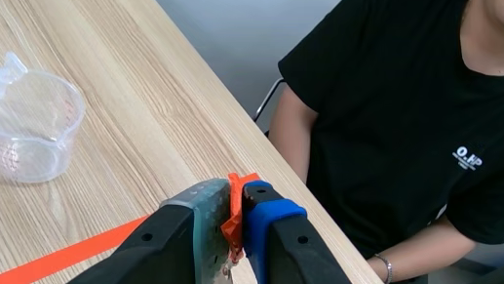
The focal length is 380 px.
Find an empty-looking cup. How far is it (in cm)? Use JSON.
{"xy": [27, 112], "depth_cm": 40.5}
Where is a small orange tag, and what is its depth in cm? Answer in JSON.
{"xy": [231, 227], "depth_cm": 11.9}
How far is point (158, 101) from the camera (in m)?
0.547
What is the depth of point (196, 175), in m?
0.499
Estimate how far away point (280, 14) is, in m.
0.879
